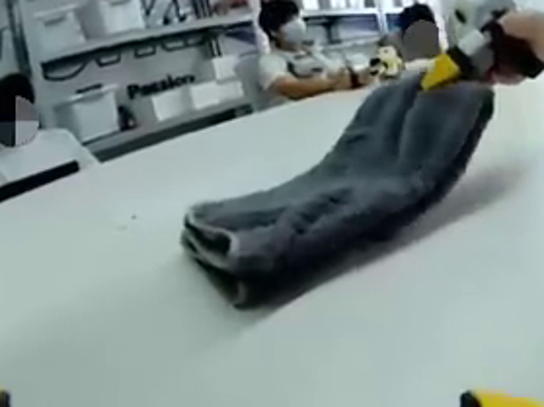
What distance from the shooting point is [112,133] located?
2218 mm

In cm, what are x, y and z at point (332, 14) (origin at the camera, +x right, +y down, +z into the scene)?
(56.4, -172.7, 347.3)

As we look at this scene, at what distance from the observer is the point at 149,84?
2.692 m

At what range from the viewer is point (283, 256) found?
1.067 ft

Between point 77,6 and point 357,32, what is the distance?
284.1cm

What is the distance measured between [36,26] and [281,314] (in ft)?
8.192

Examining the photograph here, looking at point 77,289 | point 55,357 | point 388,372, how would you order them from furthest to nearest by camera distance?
point 77,289, point 55,357, point 388,372

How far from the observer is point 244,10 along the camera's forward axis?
2.943m

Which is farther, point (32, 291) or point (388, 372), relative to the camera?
point (32, 291)

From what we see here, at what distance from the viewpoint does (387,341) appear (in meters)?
0.244

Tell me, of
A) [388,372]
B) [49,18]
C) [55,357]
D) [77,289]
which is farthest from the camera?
[49,18]

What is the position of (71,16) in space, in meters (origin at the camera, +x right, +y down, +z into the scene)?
(-1.156, -1.099, 2.021)

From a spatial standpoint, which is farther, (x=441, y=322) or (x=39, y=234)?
(x=39, y=234)

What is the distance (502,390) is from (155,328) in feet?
0.824

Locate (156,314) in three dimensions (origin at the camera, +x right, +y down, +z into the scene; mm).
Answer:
(-96, 93, 326)

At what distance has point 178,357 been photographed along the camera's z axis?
0.878 ft

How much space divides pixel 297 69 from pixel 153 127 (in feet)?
2.908

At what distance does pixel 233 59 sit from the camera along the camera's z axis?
9.161 ft

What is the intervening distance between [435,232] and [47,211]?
71.7 centimetres

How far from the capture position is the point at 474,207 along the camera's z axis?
15.61 inches

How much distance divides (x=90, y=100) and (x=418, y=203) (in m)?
2.163

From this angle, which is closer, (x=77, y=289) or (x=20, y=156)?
(x=77, y=289)

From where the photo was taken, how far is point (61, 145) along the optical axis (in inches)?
59.91
